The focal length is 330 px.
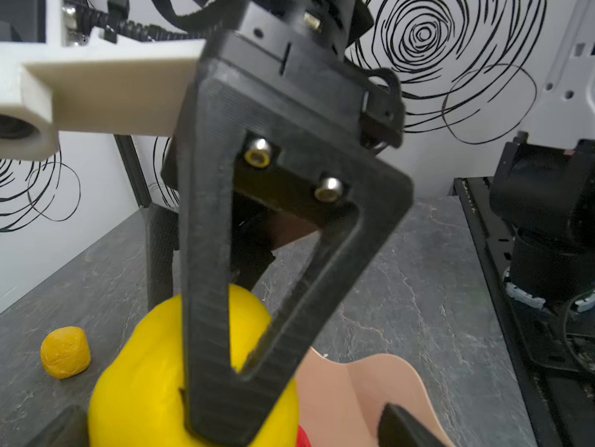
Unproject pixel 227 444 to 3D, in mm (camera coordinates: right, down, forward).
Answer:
(-16, 46, 70)

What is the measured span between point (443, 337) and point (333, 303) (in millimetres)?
313

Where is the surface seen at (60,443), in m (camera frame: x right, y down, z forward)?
(-0.056, 0.049, 0.068)

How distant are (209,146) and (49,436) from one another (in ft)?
0.245

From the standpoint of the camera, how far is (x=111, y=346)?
0.387 meters

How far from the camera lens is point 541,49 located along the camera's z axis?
0.567 metres

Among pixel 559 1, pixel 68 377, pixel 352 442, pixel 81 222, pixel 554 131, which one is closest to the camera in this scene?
pixel 352 442

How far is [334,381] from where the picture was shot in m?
0.270

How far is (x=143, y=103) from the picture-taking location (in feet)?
0.355

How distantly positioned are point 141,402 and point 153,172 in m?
0.851

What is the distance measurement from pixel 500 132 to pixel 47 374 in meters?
0.760

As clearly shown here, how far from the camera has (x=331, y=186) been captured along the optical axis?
3.43 inches

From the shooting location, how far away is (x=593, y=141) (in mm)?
287

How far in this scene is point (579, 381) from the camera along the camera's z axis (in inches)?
12.15

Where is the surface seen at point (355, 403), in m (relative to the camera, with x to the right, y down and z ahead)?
(0.042, 0.128, 0.259)

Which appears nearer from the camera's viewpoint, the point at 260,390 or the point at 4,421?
the point at 260,390

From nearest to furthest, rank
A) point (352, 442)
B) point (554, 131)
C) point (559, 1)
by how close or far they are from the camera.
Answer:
point (352, 442) < point (554, 131) < point (559, 1)

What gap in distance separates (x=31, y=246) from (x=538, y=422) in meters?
0.767

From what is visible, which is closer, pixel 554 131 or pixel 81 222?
pixel 554 131

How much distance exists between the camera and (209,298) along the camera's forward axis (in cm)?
7.4

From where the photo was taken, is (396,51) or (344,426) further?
(396,51)

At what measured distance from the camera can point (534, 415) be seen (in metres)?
0.287

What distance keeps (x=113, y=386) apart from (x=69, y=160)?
0.757 meters
